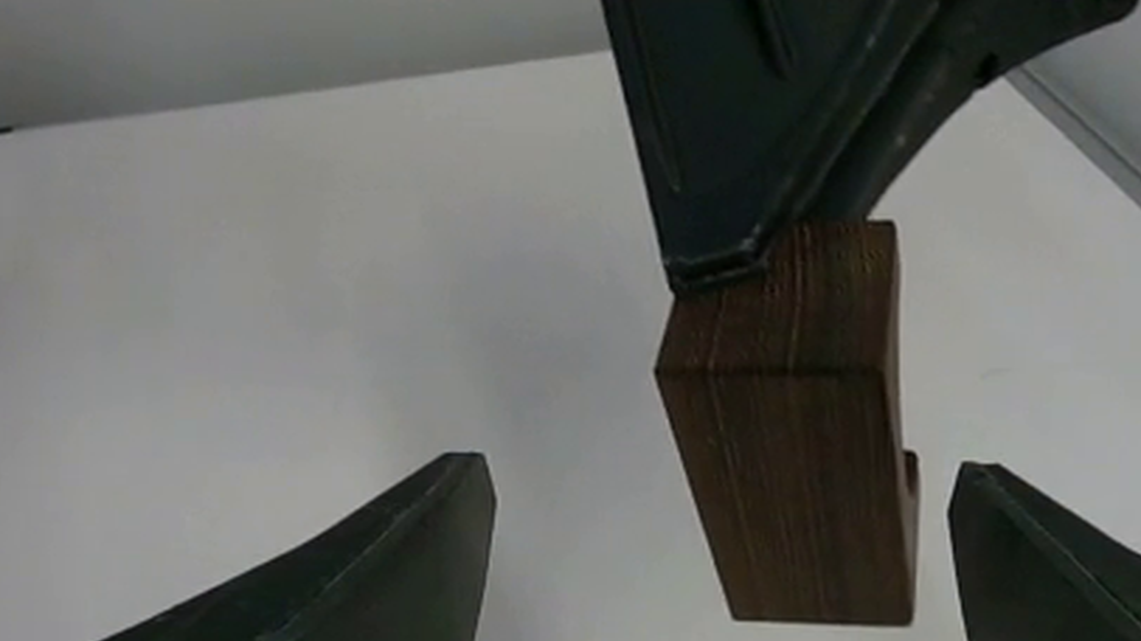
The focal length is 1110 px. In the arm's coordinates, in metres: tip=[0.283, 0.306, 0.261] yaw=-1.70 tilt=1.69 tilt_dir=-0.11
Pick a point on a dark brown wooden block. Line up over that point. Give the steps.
Dark brown wooden block: pixel (779, 386)
Spot straight below the gripper: (713, 503)
Gap right in the image: about 0.007 m
Gap up in the image: about 0.003 m
Image right, in the arm's axes = (cos(yaw), sin(yaw)) = (cos(-1.70), sin(-1.70)) = (-0.129, -0.992)
Image up, in the arm's axes = (-sin(yaw), cos(yaw)) = (0.992, -0.129)
Move = gap right * image right + gap up * image up = 0.007 * (-0.129, -0.992) + 0.003 * (0.992, -0.129) = (0.002, -0.007) m
Target = tip + move = (0.283, 0.306) + (0.002, -0.007) = (0.285, 0.299) m
Length of the move = sqrt(0.002^2 + (-0.007)^2) = 0.007 m
Lined up before moving (within 0.02 m)? 0.007 < 0.02, so yes
